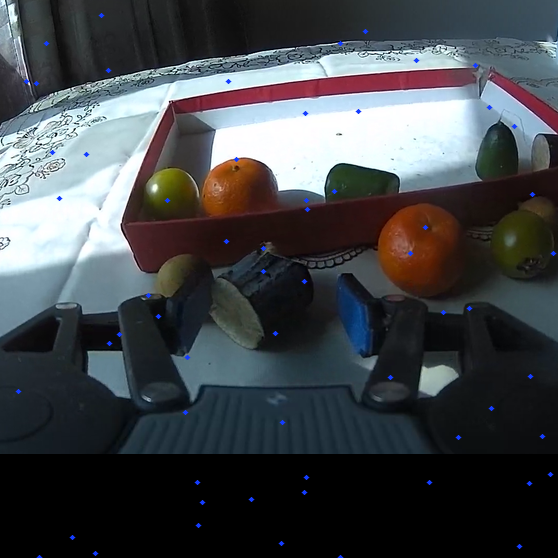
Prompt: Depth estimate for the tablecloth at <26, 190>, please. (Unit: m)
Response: 0.299m

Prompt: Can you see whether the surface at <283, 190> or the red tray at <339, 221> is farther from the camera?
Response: the surface at <283, 190>

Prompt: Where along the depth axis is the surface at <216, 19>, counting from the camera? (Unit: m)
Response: 1.118m

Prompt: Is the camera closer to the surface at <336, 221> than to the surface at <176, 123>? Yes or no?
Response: yes

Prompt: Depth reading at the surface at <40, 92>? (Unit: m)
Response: 0.597m

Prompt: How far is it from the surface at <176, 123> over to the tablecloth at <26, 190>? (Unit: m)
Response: 0.155m

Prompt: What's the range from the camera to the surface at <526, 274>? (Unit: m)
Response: 0.160m

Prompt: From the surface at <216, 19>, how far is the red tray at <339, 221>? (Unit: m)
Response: 1.163m

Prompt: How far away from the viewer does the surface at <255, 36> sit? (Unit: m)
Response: 1.231m

